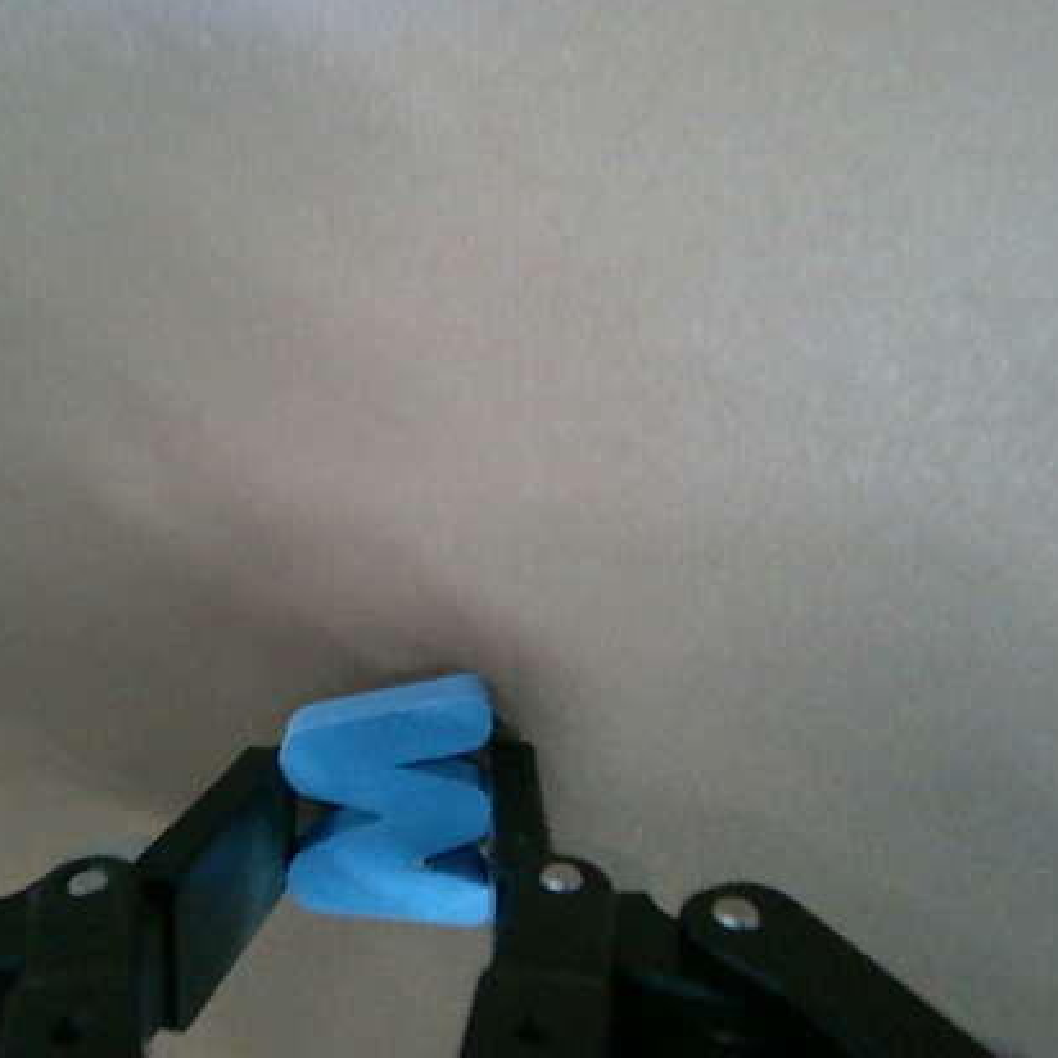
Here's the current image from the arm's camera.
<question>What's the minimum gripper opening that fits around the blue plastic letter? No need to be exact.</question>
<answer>About 26 millimetres.</answer>
